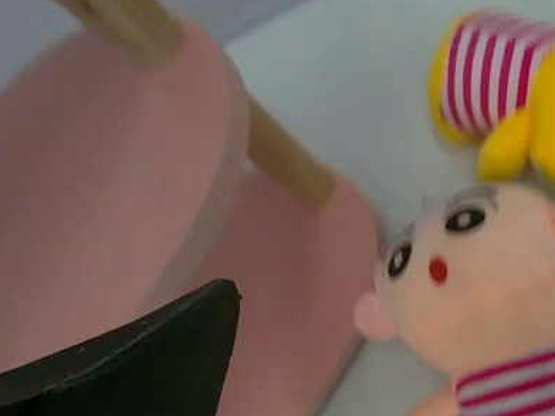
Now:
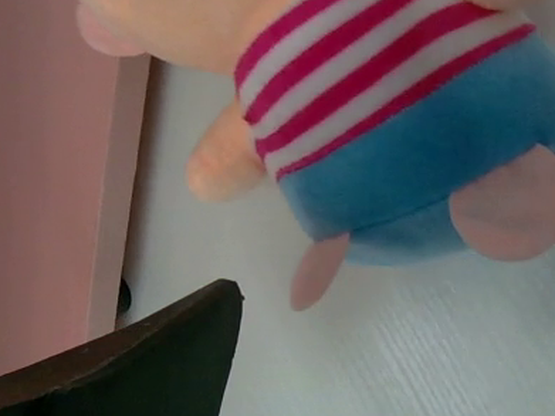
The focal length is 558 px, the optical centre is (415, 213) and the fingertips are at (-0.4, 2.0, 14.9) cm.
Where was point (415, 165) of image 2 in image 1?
out of view
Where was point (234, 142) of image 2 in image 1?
[445, 414]
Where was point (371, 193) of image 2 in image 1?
out of view
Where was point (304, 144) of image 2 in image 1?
out of view
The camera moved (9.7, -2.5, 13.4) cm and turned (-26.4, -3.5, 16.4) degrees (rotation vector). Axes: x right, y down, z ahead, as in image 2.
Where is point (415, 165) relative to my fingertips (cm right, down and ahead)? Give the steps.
In image 1: out of view, so can't triangulate
Depth: about 13.6 cm
Right of the camera = (x - centre x) * depth / focal length = (415 - 415) * 13.6 / 558 = 0.0 cm
Down from the camera = (y - centre y) * depth / focal length = (165 - 213) * 13.6 / 558 = -1.2 cm
From the fingertips = (right, down, depth) - fingertips = (0.0, -1.2, 13.6) - (-0.4, 2.0, 14.9) = (0.4, -3.2, -1.3) cm
Between the fingers? no
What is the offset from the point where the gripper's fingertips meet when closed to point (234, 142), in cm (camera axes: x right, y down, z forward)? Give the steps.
In image 1: (445, 414)
Lens distortion: small
Corrected for the turn = (445, 414) rotated by (26.4, 3.5, -16.4) degrees = (494, 132)
Parallax in x = 494 - 234 = 260 px
Pixels from centre = 494 - 415 = 79 px
Depth = (focal length * move right - pixels from centre * move ahead) / parallax = (558 * 9.7 - 79 * 13.4) / 260 = (5412.6 - 1058.6) / 260 = 4354 / 260 = 16.7 cm
Right of the camera = (x - centre x) * depth / focal length = (234 - 415) * 16.7 / 558 = -5.4 cm
Down from the camera = (y - centre y) * depth / focal length = (142 - 213) * 16.7 / 558 = -2.1 cm
From the fingertips = (right, down, depth) - fingertips = (-5.4, -2.1, 16.7) - (-0.4, 2.0, 14.9) = (-5.0, -4.1, 1.8) cm
Between the fingers? no
